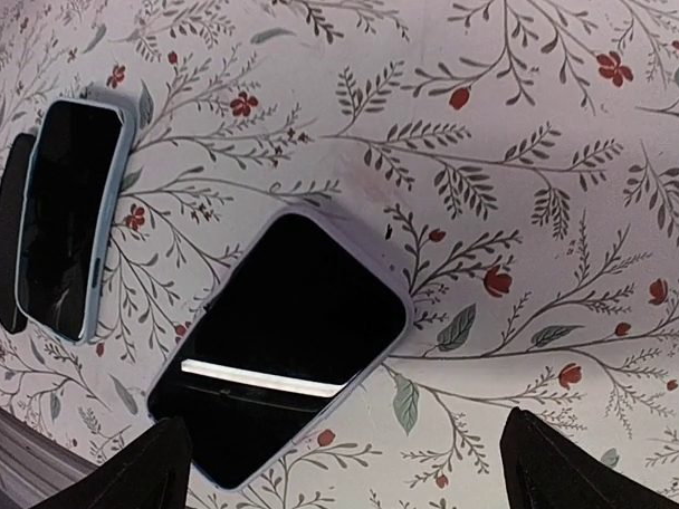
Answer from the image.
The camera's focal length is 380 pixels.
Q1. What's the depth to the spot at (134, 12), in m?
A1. 0.190 m

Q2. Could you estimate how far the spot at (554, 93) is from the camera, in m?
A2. 0.137 m

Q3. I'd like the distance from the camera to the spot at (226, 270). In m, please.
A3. 0.178 m

